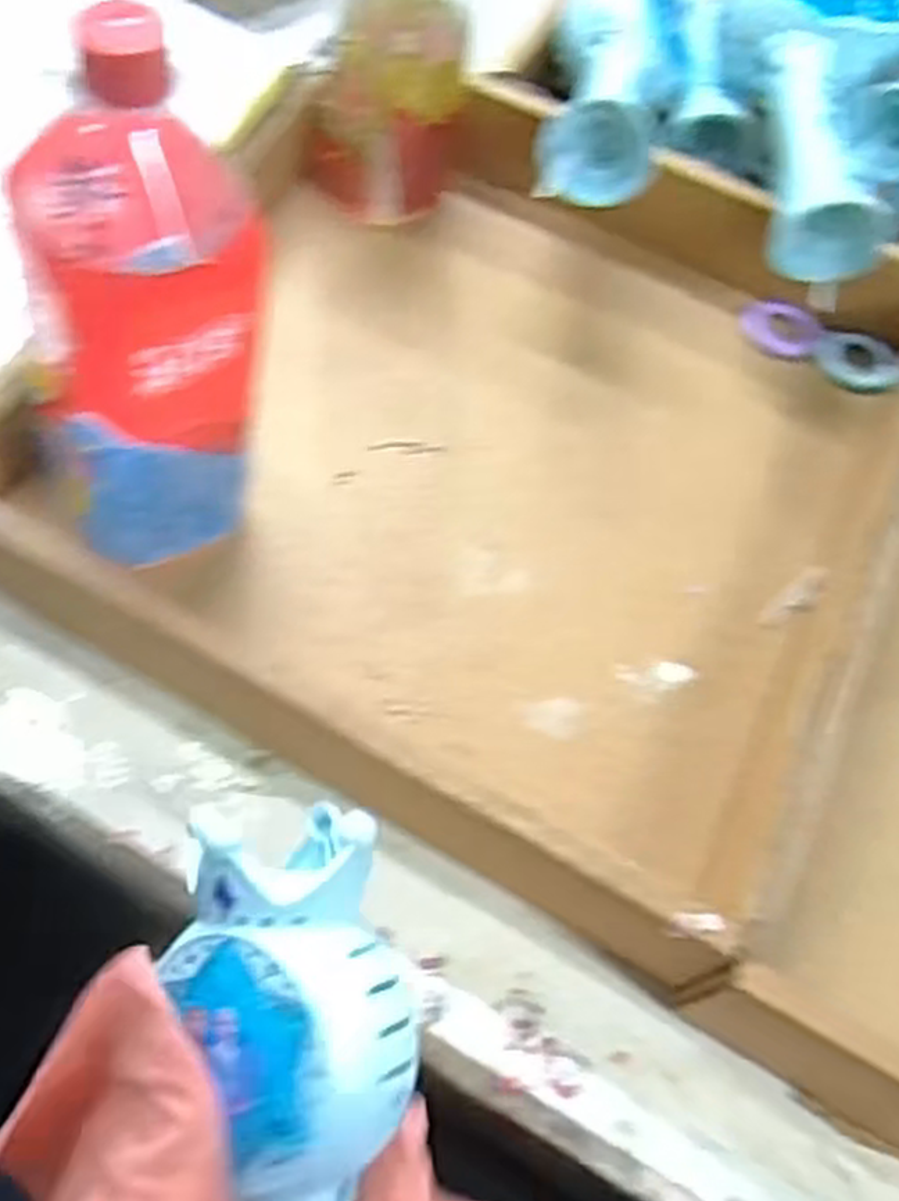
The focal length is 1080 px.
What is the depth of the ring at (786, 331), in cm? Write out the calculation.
Edges: (739, 329), (823, 329)
True size: about 4.4 cm
Size in pixels = 823 - 739 = 84 px
Distance = focal length * true size / size in pixels = 1080 * 4.4 / 84 = 56.6 cm
